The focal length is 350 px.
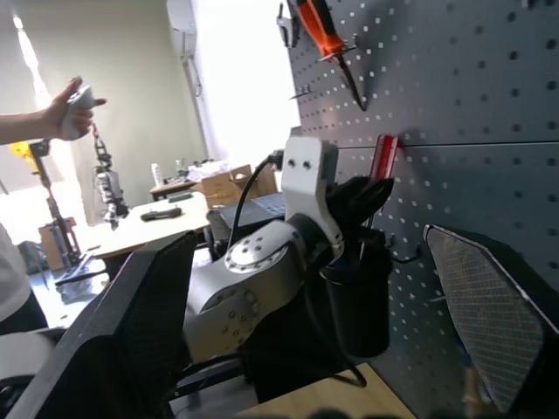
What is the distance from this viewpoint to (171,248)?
86 millimetres

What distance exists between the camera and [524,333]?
0.07 m

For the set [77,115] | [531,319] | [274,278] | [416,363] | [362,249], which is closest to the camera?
[531,319]

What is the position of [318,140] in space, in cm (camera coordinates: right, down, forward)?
(3.4, -5.4, 26.8)

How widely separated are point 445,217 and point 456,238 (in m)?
0.25

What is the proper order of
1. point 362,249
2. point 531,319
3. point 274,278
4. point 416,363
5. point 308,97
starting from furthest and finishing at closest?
point 308,97
point 416,363
point 362,249
point 274,278
point 531,319

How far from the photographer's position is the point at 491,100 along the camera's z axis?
239 mm

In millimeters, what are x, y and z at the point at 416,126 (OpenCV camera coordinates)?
(132, -79, 320)

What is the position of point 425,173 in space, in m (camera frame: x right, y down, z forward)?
(0.142, -0.035, 0.323)

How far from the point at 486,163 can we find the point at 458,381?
0.24 meters

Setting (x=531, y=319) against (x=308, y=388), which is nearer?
(x=531, y=319)

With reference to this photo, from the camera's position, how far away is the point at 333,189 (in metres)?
0.31

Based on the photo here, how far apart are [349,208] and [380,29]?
17.8cm

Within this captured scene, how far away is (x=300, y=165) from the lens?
27.8 cm

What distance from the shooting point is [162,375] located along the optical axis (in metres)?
0.07

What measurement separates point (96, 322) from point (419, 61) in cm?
31.7

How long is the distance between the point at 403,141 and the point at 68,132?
0.76 m

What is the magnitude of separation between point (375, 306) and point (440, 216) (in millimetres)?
117

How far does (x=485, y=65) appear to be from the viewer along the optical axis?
237mm

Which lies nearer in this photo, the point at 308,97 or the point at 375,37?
the point at 375,37

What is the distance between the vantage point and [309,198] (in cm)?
28.0

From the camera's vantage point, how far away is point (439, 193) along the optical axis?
31.2cm

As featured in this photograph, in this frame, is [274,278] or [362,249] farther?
[362,249]
